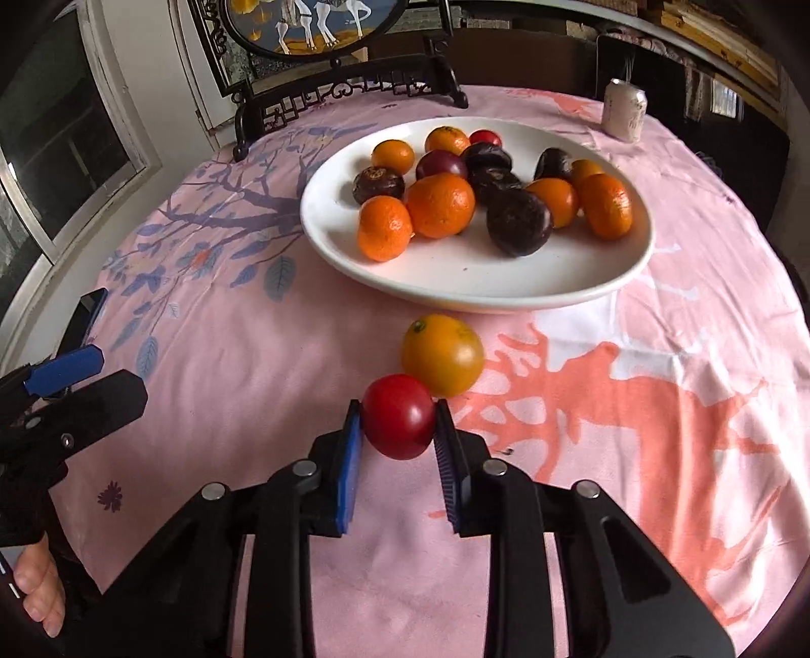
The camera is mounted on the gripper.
**Question:** How wide must the gripper open to fit around the small glossy red round fruit @ (x=398, y=405)?
**Answer:** approximately 27 mm

**Question:** What is the direct line distance between the white plate @ (x=459, y=273) and the tangerine @ (x=440, y=202)?
**Answer:** approximately 43 mm

**Question:** The small glossy red round fruit @ (x=398, y=405) or the drink can @ (x=620, y=122): which one is nearer the camera?
**Answer:** the small glossy red round fruit

**Question:** how far the drink can @ (x=620, y=122) from the small glossy red round fruit @ (x=398, y=405)
**Answer:** approximately 472 mm

